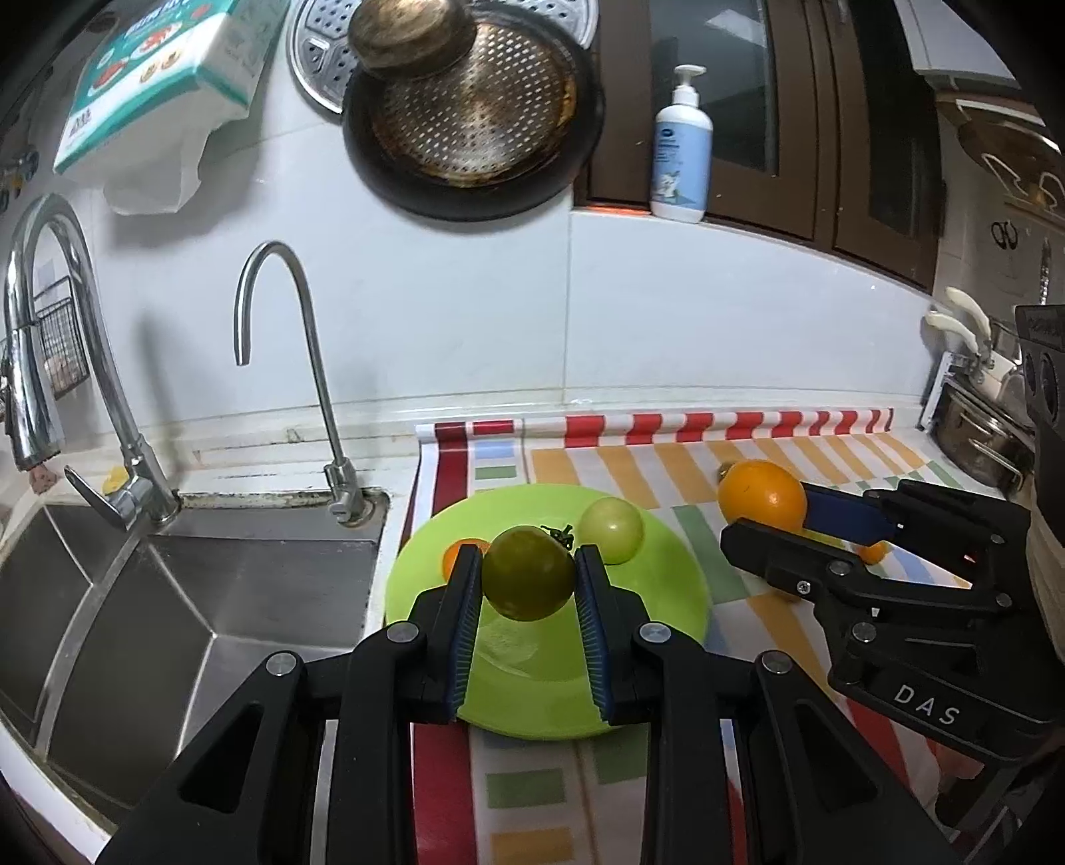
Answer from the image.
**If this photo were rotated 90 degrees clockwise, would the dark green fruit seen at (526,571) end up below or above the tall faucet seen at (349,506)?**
below

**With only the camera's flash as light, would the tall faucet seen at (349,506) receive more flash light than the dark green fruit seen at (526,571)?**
no

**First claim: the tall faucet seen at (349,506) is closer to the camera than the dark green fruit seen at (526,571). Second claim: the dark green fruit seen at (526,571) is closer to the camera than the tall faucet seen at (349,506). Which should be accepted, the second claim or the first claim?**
the second claim

